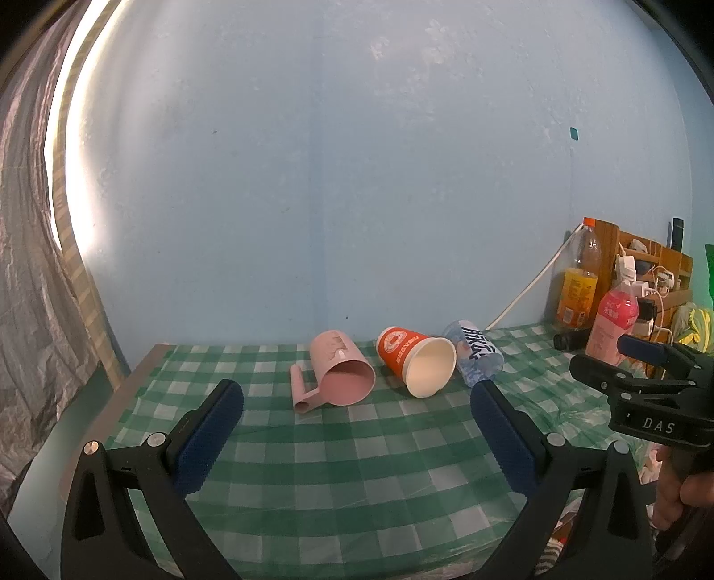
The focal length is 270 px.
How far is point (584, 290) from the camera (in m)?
0.431
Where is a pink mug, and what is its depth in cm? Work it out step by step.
Pixel: (343, 371)
Edge pixels: (324, 332), (336, 405)
Apparent size = √((336 - 324)² + (405 - 332)²) = 74 px
Physical size ≈ 10.1 cm
Distance = focal length × physical size / apparent size = 270 × 10.1 / 74 = 36.9 cm
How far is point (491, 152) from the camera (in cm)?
40.9
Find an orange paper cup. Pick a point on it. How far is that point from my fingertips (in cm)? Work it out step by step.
Where the fingertips would meet: pixel (354, 369), depth ≈ 13.1 cm
Orange paper cup: pixel (425, 361), depth ≈ 36.2 cm
Forward = object depth - fingertip depth = 36.2 - 13.1 = 23.1 cm
Right of the fingertips ≈ 9.7 cm
Down from the fingertips ≈ 5.2 cm
Straight-line distance = √(forward² + right² + down²) = √(23.1² + 9.7² + 5.2²) = 25.6 cm
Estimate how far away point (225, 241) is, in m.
0.407
